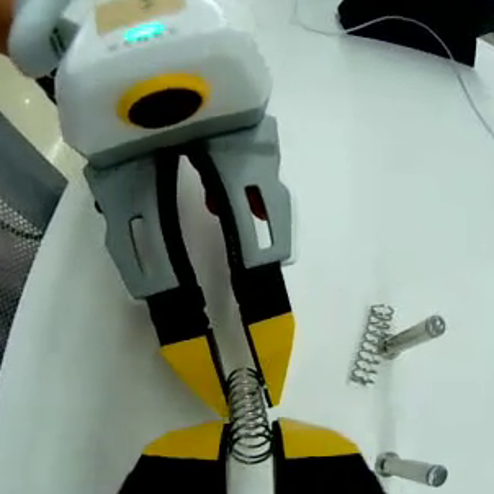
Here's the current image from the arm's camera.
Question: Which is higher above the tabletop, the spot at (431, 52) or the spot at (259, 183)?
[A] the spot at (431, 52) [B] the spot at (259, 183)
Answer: [B] the spot at (259, 183)

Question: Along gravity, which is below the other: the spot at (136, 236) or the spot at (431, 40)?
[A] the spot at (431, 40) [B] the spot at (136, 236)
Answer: [A] the spot at (431, 40)

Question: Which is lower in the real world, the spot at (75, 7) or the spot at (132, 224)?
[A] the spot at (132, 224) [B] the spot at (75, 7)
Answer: [A] the spot at (132, 224)

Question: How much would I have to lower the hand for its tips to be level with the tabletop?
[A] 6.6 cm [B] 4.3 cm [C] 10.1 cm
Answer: [A] 6.6 cm

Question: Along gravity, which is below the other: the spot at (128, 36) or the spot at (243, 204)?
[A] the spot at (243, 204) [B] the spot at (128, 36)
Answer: [A] the spot at (243, 204)

